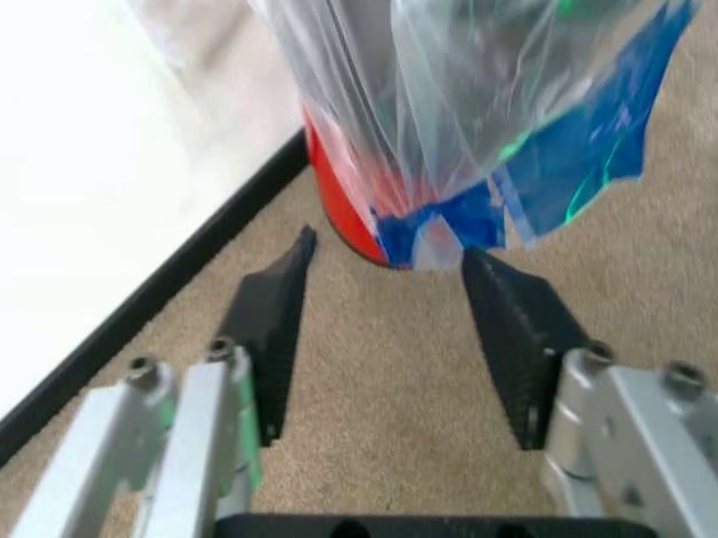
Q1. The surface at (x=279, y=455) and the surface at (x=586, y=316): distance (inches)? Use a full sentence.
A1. The distance separating the surface at (x=279, y=455) and the surface at (x=586, y=316) is roughly 15.2 inches.

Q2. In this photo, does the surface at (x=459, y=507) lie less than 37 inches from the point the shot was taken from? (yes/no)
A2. Yes

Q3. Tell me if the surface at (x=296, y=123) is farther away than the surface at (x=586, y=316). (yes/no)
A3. Yes

